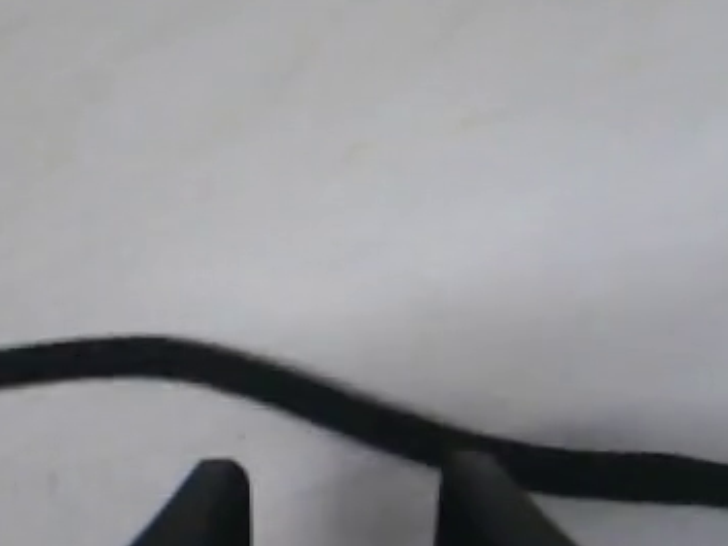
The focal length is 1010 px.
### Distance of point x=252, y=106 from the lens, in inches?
~6.7 inches

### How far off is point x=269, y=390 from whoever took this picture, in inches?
~6.5 inches

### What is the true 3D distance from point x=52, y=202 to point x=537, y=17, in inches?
~3.4 inches

